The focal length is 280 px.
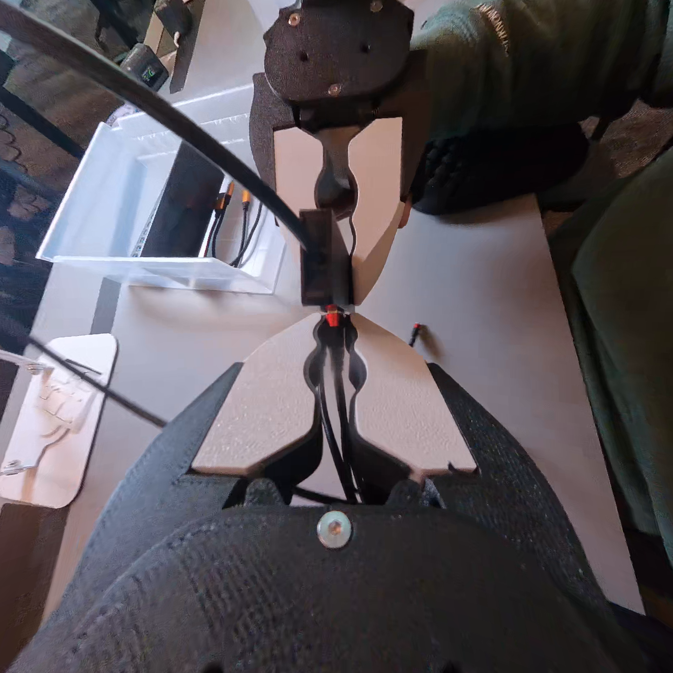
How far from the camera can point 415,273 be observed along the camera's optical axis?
0.976 feet

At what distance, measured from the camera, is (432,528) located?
5.0cm

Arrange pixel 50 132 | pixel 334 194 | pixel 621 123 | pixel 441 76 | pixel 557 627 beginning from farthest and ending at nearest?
pixel 50 132, pixel 621 123, pixel 441 76, pixel 334 194, pixel 557 627

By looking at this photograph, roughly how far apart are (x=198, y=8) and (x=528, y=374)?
1.097m

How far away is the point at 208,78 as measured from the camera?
1.942 feet

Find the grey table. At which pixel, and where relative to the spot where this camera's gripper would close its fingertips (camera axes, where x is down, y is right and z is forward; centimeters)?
(455, 364), offset (3.5, 11.0, 11.6)

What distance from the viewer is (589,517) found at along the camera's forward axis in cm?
20.3

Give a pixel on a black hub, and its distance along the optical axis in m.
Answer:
[322, 262], 0.097 m

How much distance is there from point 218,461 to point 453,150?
35.8 cm

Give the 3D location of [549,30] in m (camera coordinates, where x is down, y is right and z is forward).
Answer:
(-0.222, 0.154, 0.205)

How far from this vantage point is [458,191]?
285 millimetres

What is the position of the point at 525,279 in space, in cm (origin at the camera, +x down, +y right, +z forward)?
(-5.3, 17.5, 26.2)

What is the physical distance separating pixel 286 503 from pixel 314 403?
229mm

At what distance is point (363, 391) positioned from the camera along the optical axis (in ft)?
0.276

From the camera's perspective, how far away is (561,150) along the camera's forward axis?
0.871ft

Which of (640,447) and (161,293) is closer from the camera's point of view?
(640,447)

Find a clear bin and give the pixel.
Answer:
(164,269)

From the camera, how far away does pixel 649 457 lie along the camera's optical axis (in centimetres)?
18.5

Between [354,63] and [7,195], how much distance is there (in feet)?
7.959

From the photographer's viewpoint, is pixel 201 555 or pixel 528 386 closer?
pixel 201 555
